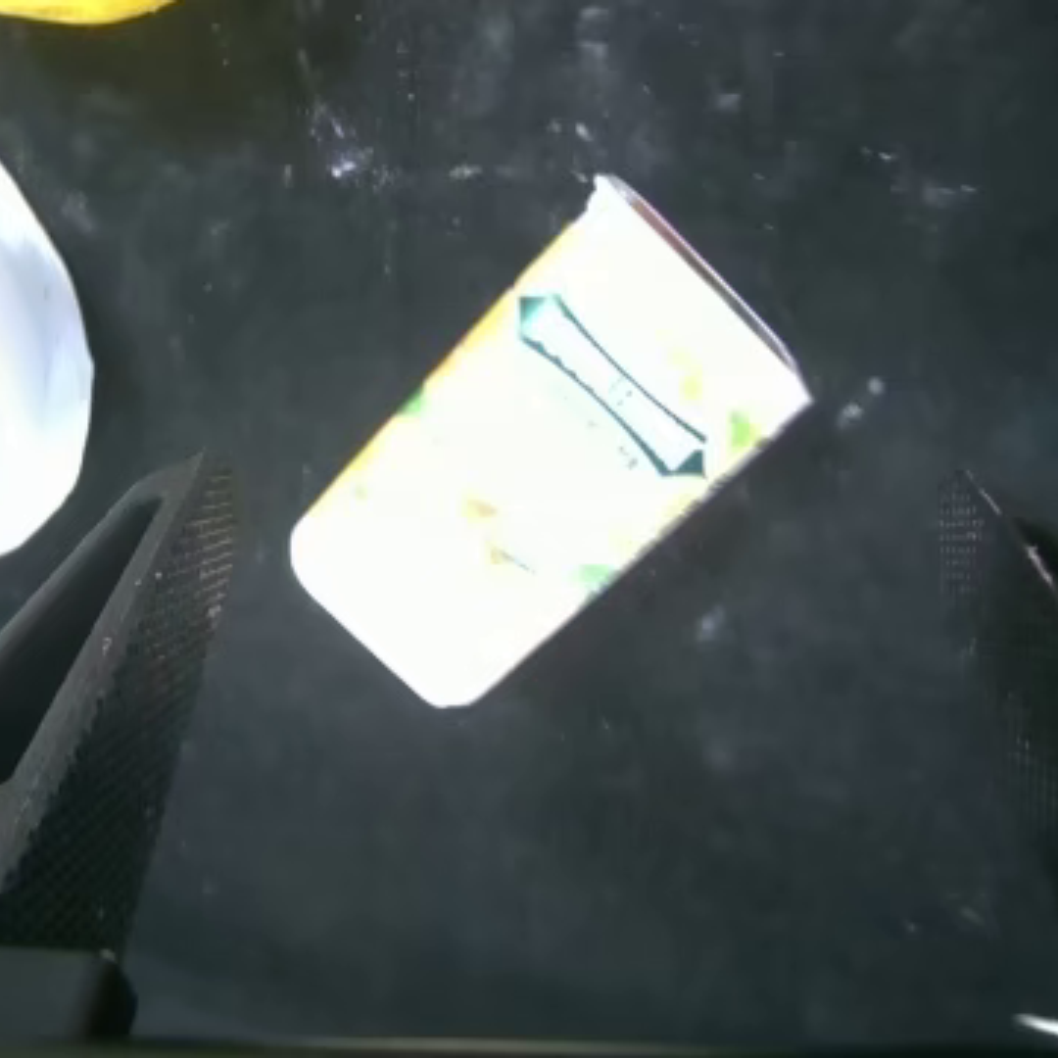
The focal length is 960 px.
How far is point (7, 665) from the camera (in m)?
0.09
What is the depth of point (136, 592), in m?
0.10
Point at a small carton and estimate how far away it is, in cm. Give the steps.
Pixel: (545, 442)
Endpoints: (370, 652), (717, 275)
Size in the image = sqrt((717 - 370)^2 + (652 - 275)^2) = 512 px
True size ≈ 8.2 cm
Depth = focal length * true size / size in the image = 960 * 8.2 / 512 = 15.4 cm
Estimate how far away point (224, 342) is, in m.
0.19
